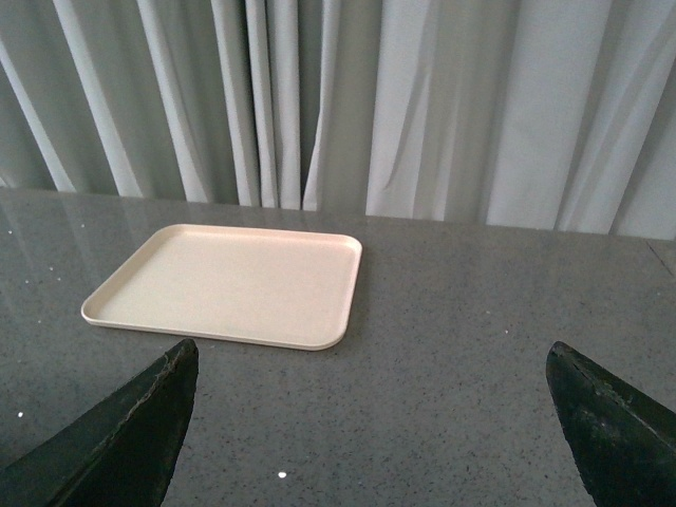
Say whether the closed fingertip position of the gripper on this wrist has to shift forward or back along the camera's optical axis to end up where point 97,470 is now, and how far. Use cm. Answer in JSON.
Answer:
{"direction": "back", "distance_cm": 3.7}

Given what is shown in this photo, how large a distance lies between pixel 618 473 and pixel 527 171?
572mm

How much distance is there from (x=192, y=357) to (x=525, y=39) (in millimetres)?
561

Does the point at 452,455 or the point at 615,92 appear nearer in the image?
the point at 452,455

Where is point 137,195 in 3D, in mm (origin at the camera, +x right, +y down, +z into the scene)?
(-365, -114, 761)

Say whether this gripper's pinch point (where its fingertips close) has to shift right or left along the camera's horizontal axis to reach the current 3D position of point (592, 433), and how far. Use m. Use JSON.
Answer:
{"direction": "right", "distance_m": 0.043}

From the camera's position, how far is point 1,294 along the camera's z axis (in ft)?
1.68

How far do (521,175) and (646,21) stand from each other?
0.21 m

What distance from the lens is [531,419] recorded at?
35.7 centimetres

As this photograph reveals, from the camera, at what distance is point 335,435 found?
347mm

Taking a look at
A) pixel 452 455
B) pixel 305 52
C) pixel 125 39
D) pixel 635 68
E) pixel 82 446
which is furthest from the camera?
pixel 125 39

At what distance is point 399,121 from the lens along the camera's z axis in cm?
56.7

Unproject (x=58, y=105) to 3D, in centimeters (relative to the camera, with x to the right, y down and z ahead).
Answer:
(-47.7, -26.2, 71.1)

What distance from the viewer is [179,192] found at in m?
0.77

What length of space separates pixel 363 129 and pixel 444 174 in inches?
5.37

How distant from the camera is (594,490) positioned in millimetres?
84

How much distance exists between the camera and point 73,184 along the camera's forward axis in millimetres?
778

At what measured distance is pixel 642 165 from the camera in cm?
55.9

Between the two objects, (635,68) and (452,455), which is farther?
(635,68)

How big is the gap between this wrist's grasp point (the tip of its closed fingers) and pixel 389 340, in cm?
34.8

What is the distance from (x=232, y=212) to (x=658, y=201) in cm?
63.1

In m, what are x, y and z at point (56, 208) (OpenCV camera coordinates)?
(-0.485, -0.086, 0.718)

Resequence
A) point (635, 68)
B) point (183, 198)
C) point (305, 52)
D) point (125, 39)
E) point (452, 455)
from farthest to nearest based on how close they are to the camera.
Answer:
1. point (183, 198)
2. point (125, 39)
3. point (305, 52)
4. point (635, 68)
5. point (452, 455)

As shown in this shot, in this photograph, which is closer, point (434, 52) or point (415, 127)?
point (434, 52)

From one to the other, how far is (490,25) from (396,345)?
40.5 centimetres

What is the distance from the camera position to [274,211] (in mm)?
703

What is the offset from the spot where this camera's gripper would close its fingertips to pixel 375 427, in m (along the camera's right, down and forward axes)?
(0.023, 0.120, 0.253)
